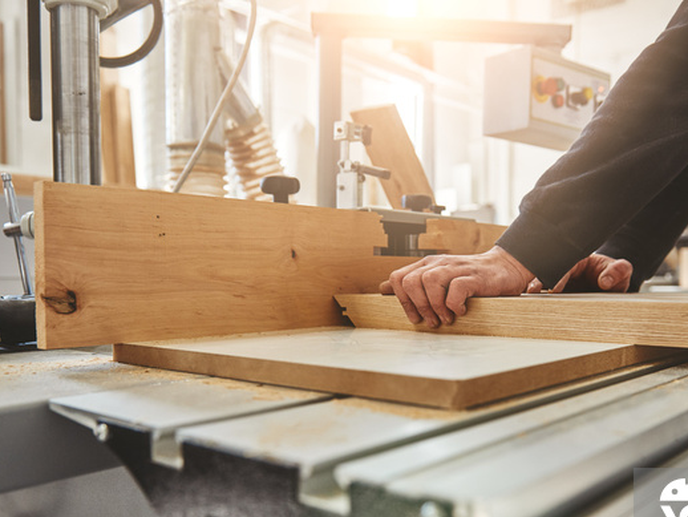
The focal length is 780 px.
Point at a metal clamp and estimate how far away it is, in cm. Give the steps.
Location: (352, 166)
Opposite edges: (352, 122), (353, 207)
Size in pixels = √((353 − 352)² + (207 − 122)²) = 85 px
True size ≈ 12.2 cm
Depth = focal length × true size ÷ size in pixels = 780 × 12.2 ÷ 85 = 112.0 cm
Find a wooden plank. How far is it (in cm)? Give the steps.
Location: (389, 364)
Opposite edges: (114, 356), (668, 352)
Size in pixels = √((668 − 114)² + (356 − 352)²) = 554 px
True size ≈ 41.4 cm
Depth = focal length × true size ÷ size in pixels = 780 × 41.4 ÷ 554 = 58.3 cm
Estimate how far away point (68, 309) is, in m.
0.652
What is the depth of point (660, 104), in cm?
71.9
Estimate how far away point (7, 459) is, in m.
0.524
